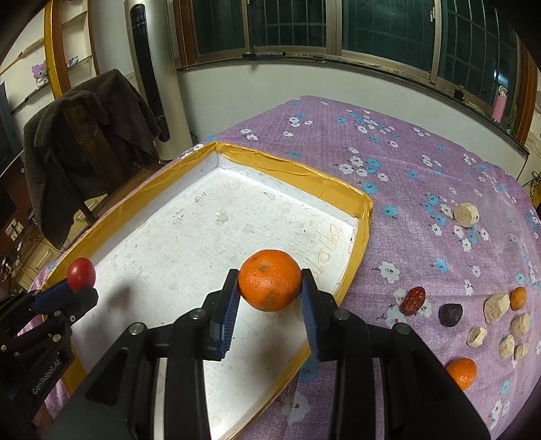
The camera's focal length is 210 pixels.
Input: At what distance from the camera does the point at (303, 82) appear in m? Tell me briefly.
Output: 1.037 m.
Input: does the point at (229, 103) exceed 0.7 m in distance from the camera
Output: Yep
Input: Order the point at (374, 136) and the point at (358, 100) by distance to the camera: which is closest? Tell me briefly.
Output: That would be the point at (374, 136).
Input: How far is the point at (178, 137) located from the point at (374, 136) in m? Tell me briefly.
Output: Best guess: 1.717 m.
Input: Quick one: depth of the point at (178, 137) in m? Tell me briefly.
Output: Roughly 1.616 m from the viewpoint.
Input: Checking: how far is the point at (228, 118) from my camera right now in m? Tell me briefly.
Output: The camera is 1.527 m from the point at (228, 118).
